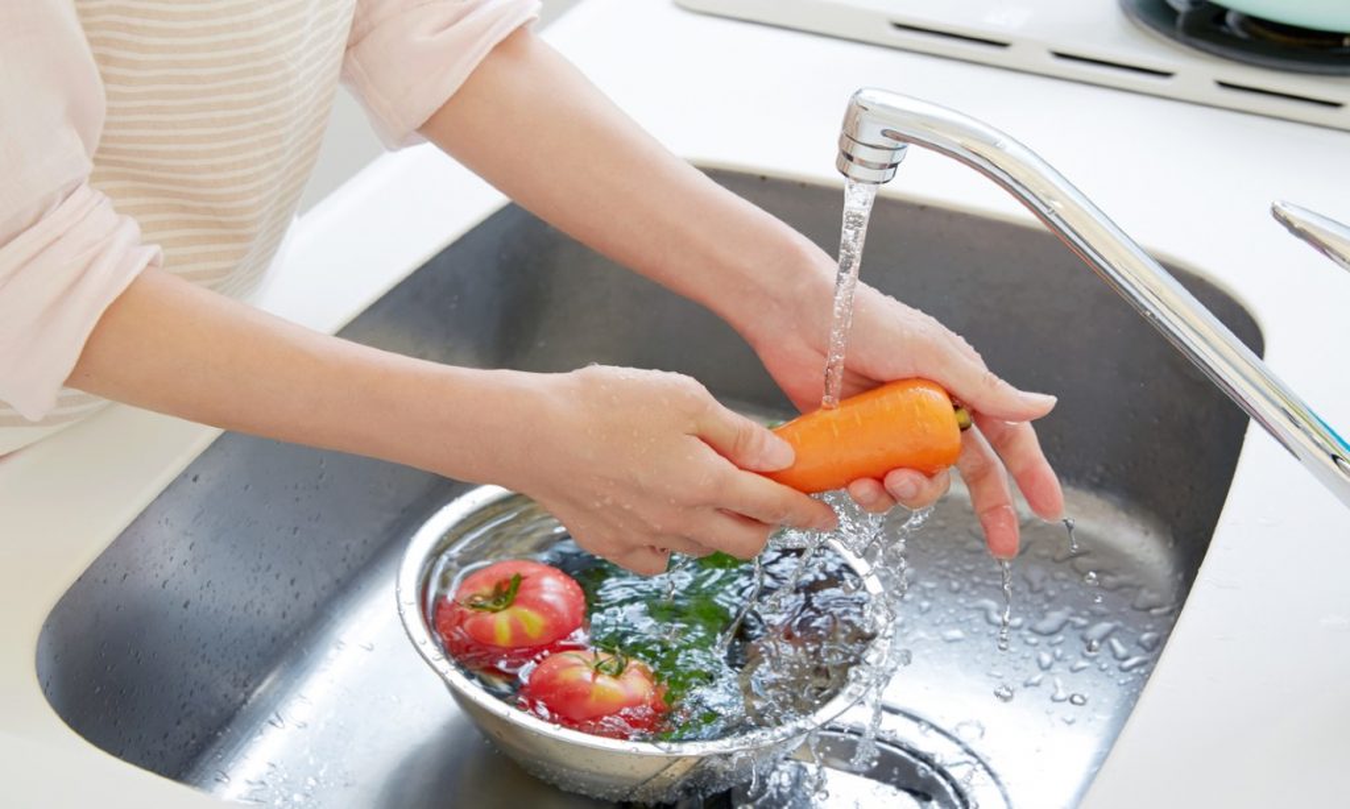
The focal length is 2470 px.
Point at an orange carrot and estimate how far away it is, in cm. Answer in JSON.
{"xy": [874, 436], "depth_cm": 114.8}
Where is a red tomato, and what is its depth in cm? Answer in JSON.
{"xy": [510, 615], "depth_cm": 117.7}
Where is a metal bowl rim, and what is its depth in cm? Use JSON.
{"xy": [558, 733], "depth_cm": 109.4}
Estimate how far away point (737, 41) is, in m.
1.568
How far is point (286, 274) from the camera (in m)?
1.289
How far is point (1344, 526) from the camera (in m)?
1.115
